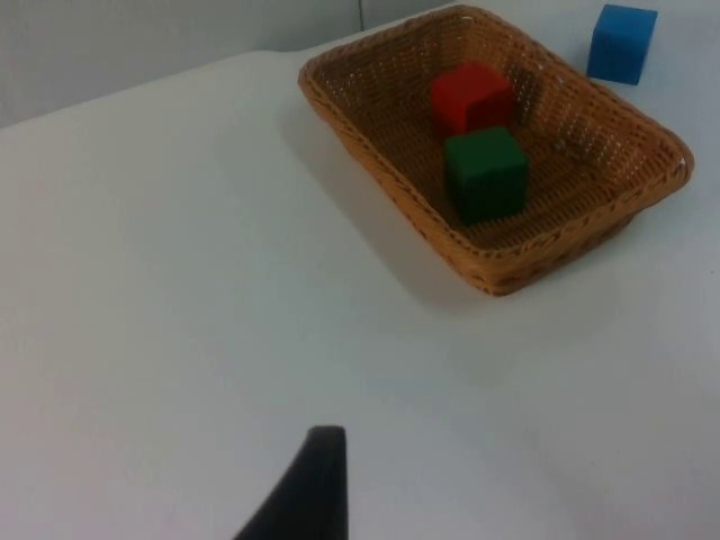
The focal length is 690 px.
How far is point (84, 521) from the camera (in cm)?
41.3
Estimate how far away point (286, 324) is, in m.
0.498
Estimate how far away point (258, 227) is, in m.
0.565
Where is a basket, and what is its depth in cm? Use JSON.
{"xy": [605, 162], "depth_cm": 54.5}
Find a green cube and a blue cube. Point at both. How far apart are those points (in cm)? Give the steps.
Green cube: pixel (486, 163), depth ~ 50.2 cm
Blue cube: pixel (623, 28), depth ~ 62.5 cm
Offset in the image plane ~ 20.2 cm
Depth offset = 62.5 - 50.2 = 12.3 cm
Straight-line distance = sqrt(offset in the image plane**2 + depth offset**2) = sqrt(20.2**2 + 12.3**2) = 23.7 cm
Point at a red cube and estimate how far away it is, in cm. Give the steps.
Pixel: (474, 98)
Opposite edges: (432, 104), (512, 90)
Apparent span = sqrt((512 - 432)**2 + (104 - 90)**2) = 81 px
True span ~ 6.6 cm
Distance = focal length * true span / apparent span = 690 * 6.6 / 81 = 56.2 cm
